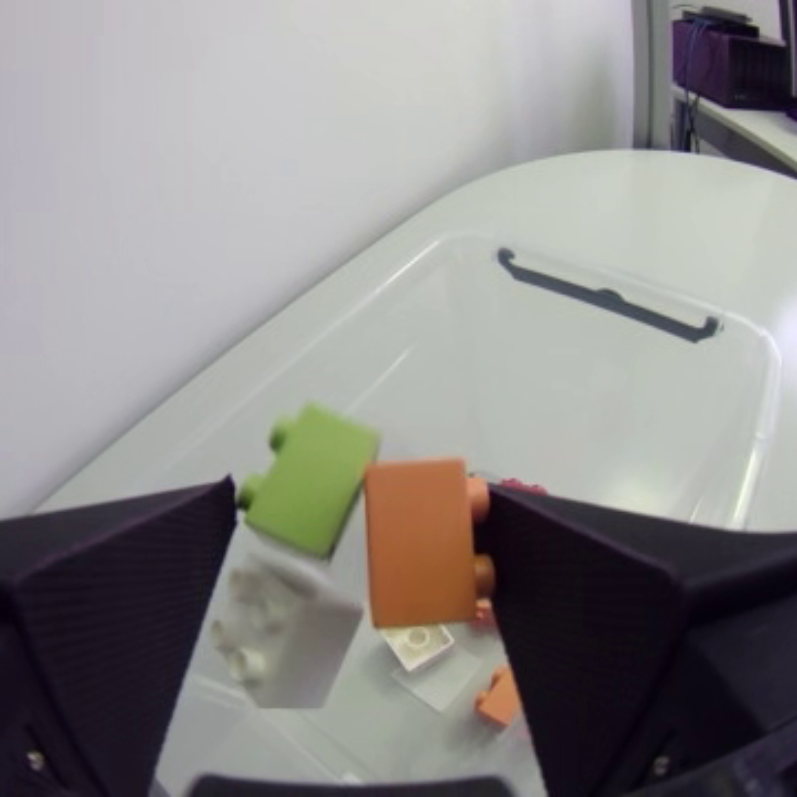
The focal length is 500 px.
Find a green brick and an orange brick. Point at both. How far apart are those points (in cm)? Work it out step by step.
Green brick: pixel (311, 479), depth ≈ 9.8 cm
Orange brick: pixel (421, 539), depth ≈ 8.8 cm
Difference across the image ≈ 2.3 cm
Depth difference = 9.8 - 8.8 = 1.0 cm
Total distance = √(difference across the image² + depth difference²) = √(2.3² + 1.0²) = 2.5 cm
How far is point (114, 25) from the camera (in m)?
0.317
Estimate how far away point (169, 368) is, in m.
0.497
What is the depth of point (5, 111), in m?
0.286
